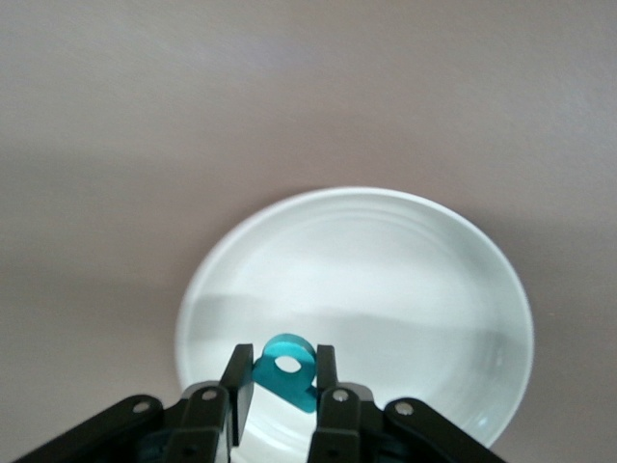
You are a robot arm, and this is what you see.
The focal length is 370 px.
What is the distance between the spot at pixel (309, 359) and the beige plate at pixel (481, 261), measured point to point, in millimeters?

112

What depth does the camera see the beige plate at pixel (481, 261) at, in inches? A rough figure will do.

8

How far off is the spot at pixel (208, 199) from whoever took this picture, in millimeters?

213

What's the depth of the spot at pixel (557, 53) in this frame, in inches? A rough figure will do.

7

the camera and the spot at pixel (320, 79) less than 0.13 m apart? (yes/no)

No.

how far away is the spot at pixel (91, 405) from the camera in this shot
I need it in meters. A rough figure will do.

0.25

